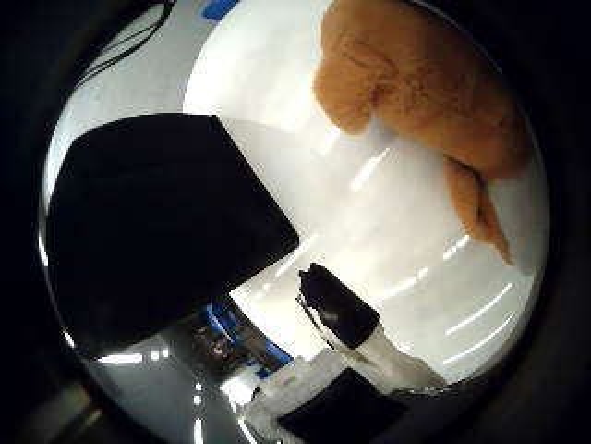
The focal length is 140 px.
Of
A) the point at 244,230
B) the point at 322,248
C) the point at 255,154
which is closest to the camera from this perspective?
the point at 244,230

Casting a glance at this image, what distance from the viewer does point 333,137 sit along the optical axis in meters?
0.099

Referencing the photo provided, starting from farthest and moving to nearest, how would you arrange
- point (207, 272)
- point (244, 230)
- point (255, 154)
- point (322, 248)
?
1. point (255, 154)
2. point (322, 248)
3. point (244, 230)
4. point (207, 272)

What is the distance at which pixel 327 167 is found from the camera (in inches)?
4.30

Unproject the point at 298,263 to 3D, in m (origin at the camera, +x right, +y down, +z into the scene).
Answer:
(0.006, 0.054, 0.162)

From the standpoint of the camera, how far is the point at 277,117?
124mm

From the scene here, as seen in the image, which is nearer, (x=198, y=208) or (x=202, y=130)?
(x=198, y=208)

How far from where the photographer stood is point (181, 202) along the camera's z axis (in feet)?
0.302

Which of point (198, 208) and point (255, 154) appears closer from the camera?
point (198, 208)

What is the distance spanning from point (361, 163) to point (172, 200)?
14.8 centimetres

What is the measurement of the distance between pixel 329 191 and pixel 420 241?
0.268 feet

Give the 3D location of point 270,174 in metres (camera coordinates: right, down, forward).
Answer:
(-0.026, -0.049, 0.152)

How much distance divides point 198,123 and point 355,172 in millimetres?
225

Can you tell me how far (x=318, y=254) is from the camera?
0.457 ft

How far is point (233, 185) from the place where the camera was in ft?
0.434

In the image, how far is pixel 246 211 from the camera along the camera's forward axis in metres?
0.125

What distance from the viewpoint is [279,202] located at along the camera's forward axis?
154 millimetres

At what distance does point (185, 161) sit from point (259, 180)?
0.085 meters

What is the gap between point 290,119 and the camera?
0.116 metres

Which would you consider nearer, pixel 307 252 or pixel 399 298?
pixel 399 298

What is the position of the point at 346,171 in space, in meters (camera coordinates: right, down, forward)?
(0.041, -0.037, 0.101)

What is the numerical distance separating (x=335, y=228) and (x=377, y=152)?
7.0 cm

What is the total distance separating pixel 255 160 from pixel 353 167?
117 millimetres
